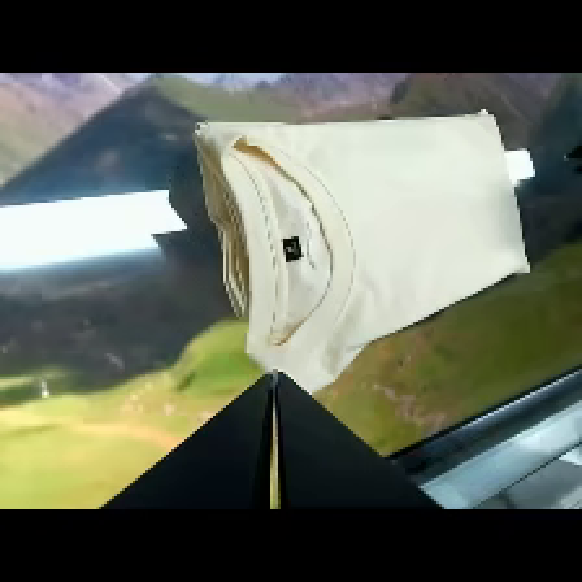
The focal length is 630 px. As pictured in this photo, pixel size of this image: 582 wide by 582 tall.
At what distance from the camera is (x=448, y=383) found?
1.985 ft

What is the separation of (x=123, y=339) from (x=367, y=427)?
9.15 inches

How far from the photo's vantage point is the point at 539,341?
68.3 cm

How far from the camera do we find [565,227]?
2.406 ft

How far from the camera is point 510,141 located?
0.705 meters

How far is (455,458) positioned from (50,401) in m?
0.363

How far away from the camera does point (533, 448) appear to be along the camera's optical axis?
619 mm

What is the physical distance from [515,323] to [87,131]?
474 millimetres

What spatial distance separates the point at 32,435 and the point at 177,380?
0.108m

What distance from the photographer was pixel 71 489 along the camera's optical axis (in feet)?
1.334

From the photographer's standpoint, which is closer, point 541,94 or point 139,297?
point 139,297

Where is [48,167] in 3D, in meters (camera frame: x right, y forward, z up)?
(-0.152, 0.425, 0.091)

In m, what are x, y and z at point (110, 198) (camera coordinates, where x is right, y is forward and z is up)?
(-0.115, 0.448, 0.073)

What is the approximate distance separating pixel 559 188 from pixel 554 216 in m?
0.040

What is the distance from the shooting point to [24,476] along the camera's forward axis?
1.286ft

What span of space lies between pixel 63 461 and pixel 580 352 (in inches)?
22.93

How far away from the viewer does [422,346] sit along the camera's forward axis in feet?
1.951

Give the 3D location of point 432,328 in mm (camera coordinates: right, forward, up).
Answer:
(156, 604, -27)

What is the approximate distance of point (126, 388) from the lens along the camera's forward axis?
43.7 cm

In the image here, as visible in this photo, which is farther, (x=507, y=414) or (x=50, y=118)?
(x=507, y=414)

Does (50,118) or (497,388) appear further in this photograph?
(497,388)
